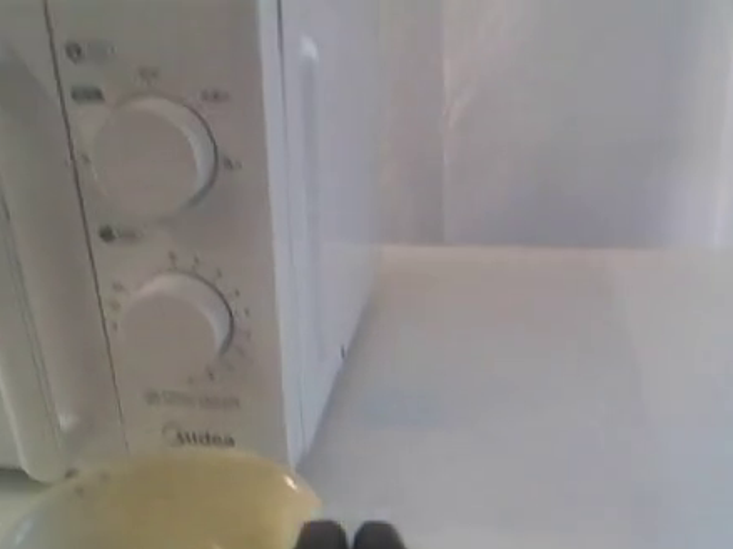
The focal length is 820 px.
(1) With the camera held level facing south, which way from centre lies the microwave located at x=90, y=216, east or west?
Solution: east
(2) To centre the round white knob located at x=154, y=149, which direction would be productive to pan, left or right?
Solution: left
